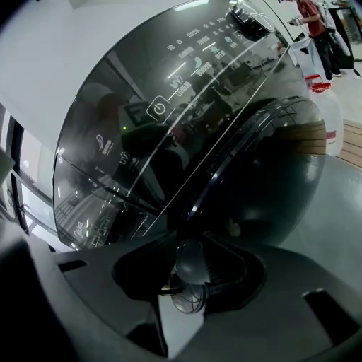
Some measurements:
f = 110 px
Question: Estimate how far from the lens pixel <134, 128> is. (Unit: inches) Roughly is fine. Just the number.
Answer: 3

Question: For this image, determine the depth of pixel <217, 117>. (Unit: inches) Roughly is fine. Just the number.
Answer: 3

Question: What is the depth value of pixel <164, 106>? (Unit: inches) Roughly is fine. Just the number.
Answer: 3

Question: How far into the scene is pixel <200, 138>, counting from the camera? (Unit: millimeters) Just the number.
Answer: 88

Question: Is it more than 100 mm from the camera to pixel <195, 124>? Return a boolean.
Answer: false

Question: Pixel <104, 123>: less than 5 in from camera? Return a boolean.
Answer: true

